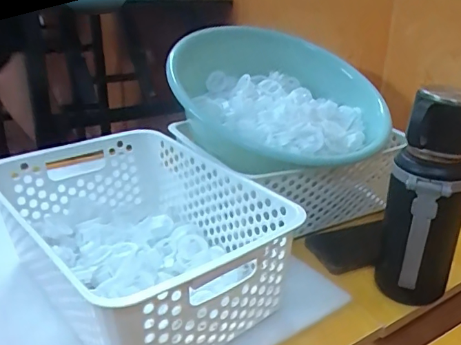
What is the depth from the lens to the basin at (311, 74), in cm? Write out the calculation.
Edges: (177, 100), (384, 100)
Physical span across the line of sight ≈ 30.7 cm
Span in the image = 384 - 177 = 207 px
Focal length ≈ 470 px
Distance = focal length * physical span / span in the image = 470 * 30.7 / 207 = 69.7 cm
